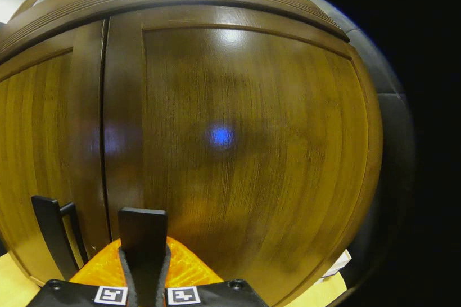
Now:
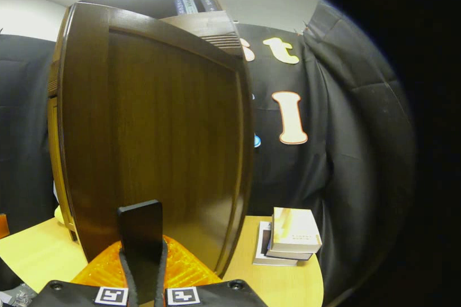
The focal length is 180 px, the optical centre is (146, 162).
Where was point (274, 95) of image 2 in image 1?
hidden
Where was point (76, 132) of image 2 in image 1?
moved
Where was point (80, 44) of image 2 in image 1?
moved
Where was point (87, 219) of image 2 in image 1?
moved
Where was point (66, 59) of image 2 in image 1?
moved
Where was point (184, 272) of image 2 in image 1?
on the gripper
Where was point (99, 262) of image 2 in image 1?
on the gripper
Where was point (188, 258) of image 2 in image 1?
on the gripper
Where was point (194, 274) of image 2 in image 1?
on the gripper
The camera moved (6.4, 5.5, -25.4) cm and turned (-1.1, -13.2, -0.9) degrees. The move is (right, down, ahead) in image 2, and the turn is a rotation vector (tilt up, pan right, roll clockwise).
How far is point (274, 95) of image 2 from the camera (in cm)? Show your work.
In image 1: hidden, so can't triangulate
Depth ≈ 68.9 cm
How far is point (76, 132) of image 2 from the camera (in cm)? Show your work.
In image 1: it moved, so can't triangulate
Depth ≈ 12.5 cm
